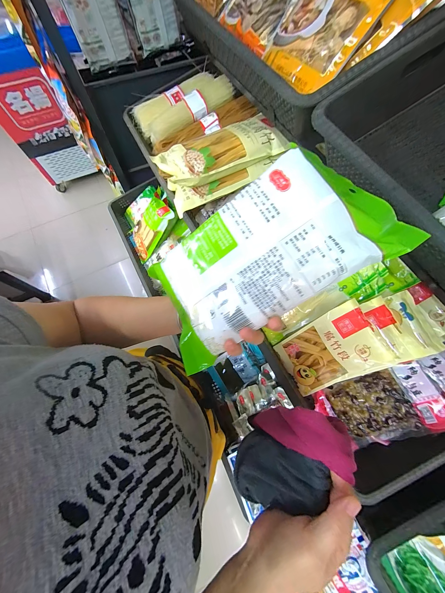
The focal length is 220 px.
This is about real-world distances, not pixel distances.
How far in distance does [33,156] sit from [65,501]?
7.041 feet

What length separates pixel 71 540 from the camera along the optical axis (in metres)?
0.144

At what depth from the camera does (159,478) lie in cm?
20.5

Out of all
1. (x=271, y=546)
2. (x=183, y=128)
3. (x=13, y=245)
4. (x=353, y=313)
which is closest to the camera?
(x=271, y=546)

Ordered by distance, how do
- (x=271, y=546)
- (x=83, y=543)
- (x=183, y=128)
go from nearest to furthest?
1. (x=83, y=543)
2. (x=271, y=546)
3. (x=183, y=128)

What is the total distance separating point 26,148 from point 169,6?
1446 millimetres

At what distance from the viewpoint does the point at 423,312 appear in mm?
405

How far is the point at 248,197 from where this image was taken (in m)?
0.217

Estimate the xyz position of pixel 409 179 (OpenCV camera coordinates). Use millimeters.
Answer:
(312, -196, 359)

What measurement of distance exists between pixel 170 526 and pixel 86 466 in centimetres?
9.4

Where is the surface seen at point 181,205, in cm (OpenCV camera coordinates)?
(-10.3, -22.5, 53.4)

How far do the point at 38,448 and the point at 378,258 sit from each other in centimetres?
30.6

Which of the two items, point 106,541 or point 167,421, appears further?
point 167,421

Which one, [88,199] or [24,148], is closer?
[24,148]

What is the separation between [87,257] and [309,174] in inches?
80.24

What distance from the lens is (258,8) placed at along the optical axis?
0.433m

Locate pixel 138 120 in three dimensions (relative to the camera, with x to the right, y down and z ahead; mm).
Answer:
(-267, -557, 682)

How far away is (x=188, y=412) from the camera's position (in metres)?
0.335

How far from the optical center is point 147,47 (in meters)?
0.706

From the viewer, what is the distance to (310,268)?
0.635ft

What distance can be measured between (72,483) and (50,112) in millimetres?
1996

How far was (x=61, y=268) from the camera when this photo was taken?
1.761 m
